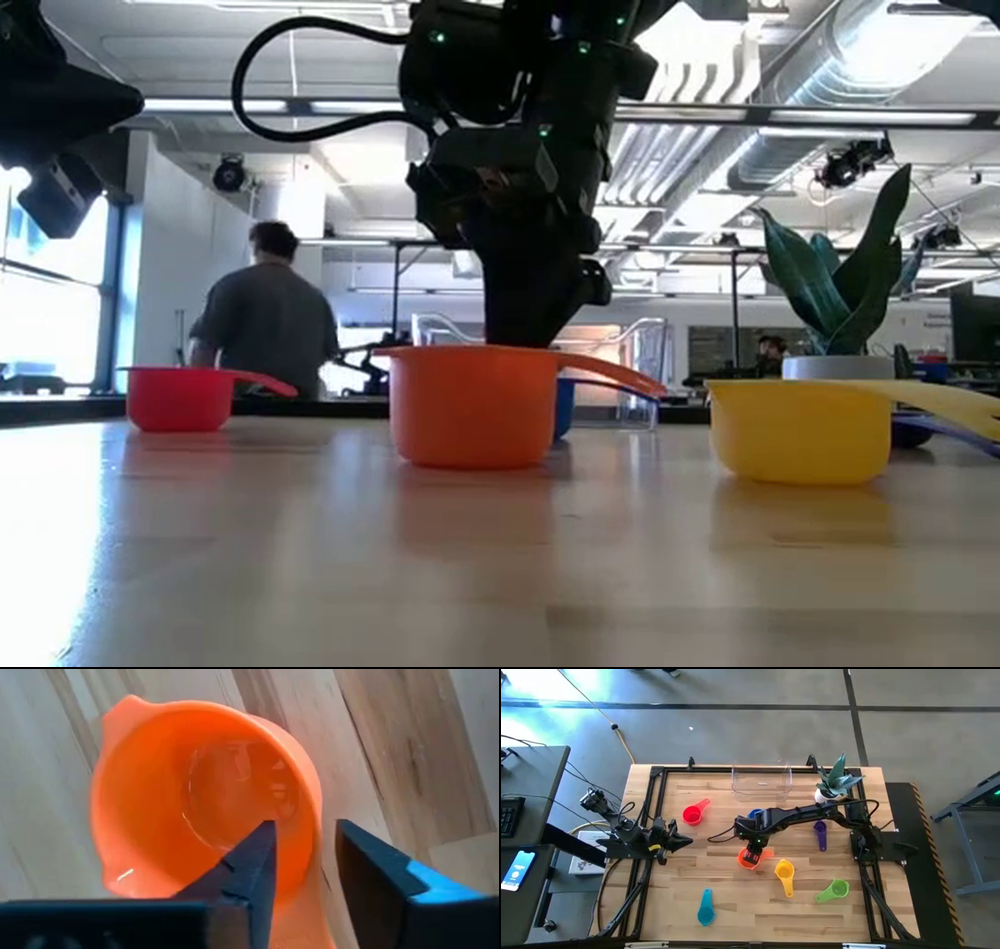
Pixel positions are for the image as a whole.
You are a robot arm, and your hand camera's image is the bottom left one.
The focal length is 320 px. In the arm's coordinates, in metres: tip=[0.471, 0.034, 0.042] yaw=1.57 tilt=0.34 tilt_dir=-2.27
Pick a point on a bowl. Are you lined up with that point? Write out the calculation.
Bowl: pixel (195, 807)
Going straight down, the gripper lands at: (324, 804)
Gap right in the picture ~ -0.058 m
Gap up in the picture ~ 0.000 m
Picture right, in the arm's axes = (cos(yaw), sin(yaw)) = (cos(1.57), sin(1.57)) = (0.001, 1.000)
Picture up, in the arm's axes = (-sin(yaw), cos(yaw)) = (-1.000, 0.001)
Move = gap right * picture right + gap up * picture up = -0.058 * (0.001, 1.000) + 0.000 * (-1.000, 0.001) = (0.000, -0.058) m
New position = tip + move = (0.471, 0.034) + (0.000, -0.058) = (0.471, -0.024) m
Distance to move = sqrt(0.000**2 + (-0.058)**2) = 0.058 m
Lined up (within 0.02 m)? 0.058 >= 0.02, so no
